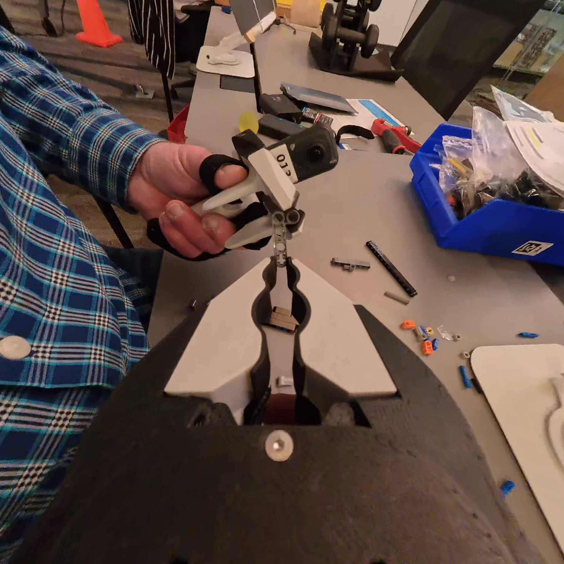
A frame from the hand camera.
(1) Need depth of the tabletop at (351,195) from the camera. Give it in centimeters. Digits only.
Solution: 42.9
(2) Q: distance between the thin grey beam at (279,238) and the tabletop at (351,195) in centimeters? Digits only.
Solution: 34.6
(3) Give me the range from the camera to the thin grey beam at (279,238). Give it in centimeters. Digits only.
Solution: 13.5
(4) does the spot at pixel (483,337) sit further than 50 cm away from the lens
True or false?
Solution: False.
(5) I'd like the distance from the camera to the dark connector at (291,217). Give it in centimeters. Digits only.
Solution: 13.2
